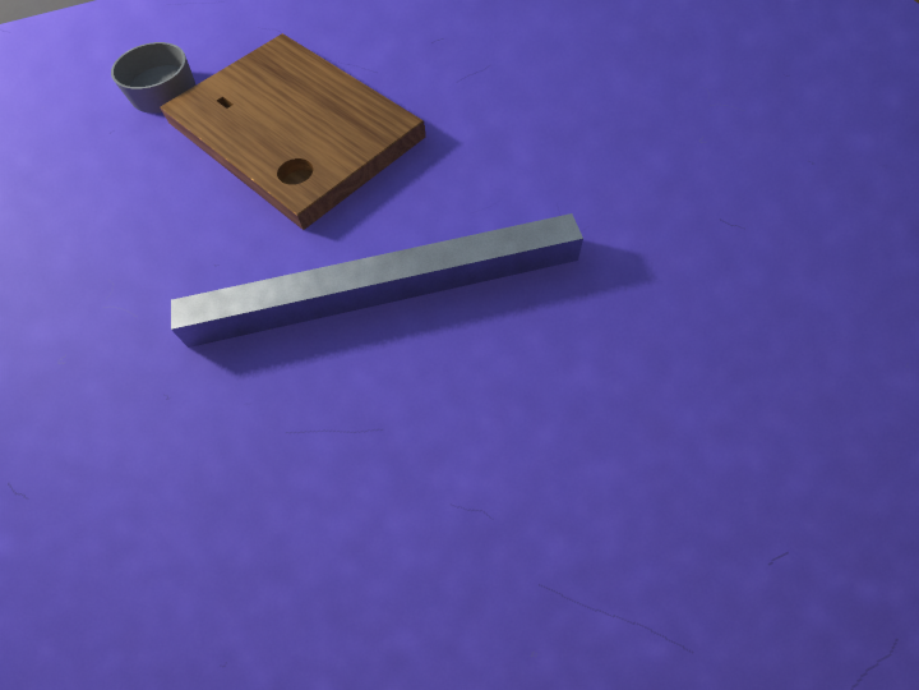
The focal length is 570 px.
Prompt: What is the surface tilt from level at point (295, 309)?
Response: About 90 deg

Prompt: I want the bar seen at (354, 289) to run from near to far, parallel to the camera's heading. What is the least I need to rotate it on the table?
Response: About 80 deg

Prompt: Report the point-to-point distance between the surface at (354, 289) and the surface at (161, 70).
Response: About 22cm

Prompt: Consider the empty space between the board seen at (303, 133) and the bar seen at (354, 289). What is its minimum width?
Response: About 4cm

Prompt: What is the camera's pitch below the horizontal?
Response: About 61 deg

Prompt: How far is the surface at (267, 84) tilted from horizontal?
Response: About 0 deg

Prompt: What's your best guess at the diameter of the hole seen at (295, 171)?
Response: About 2cm

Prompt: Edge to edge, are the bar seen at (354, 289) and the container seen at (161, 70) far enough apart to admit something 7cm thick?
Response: Yes

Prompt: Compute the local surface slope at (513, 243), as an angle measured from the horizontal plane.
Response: About 0 deg

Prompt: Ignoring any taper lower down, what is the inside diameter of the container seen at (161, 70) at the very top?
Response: About 4cm

